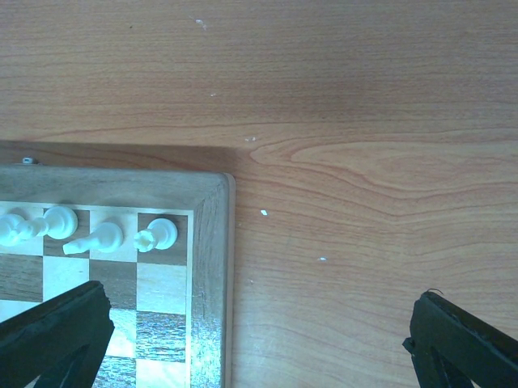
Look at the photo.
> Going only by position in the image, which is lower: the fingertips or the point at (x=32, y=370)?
The point at (x=32, y=370).
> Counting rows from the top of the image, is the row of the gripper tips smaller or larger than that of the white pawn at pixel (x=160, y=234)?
Larger.
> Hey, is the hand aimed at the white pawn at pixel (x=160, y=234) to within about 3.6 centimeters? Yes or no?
No.
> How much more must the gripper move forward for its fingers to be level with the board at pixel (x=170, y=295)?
7.0 centimeters.
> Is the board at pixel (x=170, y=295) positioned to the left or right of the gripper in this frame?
Left.
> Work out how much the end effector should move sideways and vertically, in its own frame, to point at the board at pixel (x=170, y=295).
Left: 5.5 centimeters, down: 6.4 centimeters.
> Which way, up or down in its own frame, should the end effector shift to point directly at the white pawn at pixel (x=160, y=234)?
Down.
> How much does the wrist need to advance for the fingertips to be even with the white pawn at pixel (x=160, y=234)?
7.5 centimeters.
